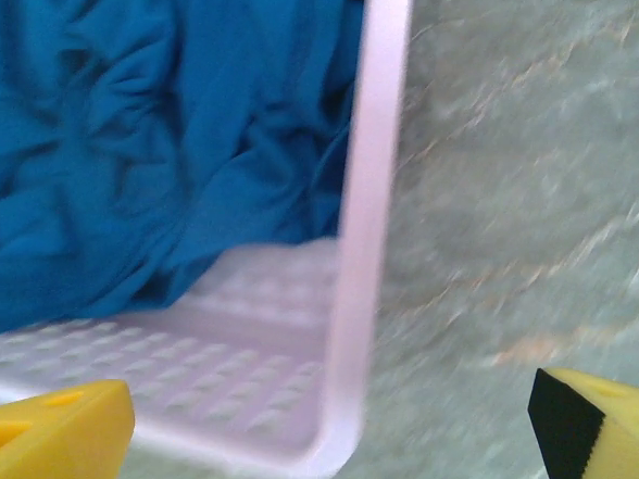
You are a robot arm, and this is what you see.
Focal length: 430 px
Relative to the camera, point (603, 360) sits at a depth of 0.167 m.
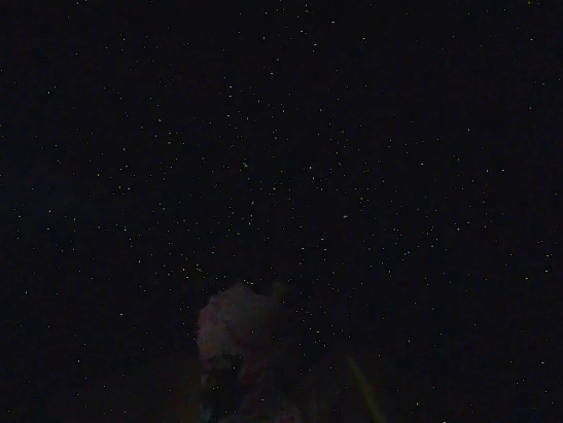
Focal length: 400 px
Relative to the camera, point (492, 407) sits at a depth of 0.067 m.
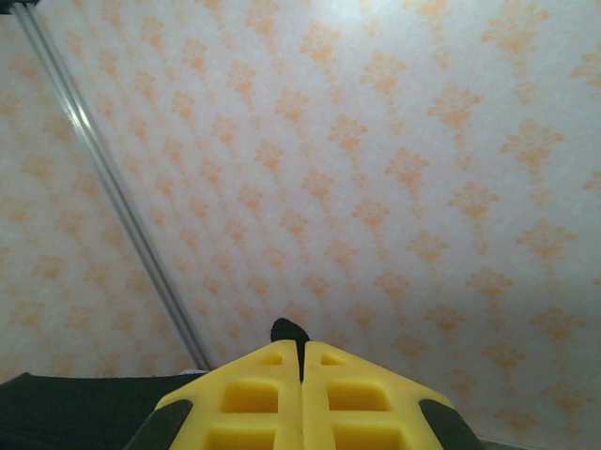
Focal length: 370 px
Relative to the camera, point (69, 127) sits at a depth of 0.765 m.
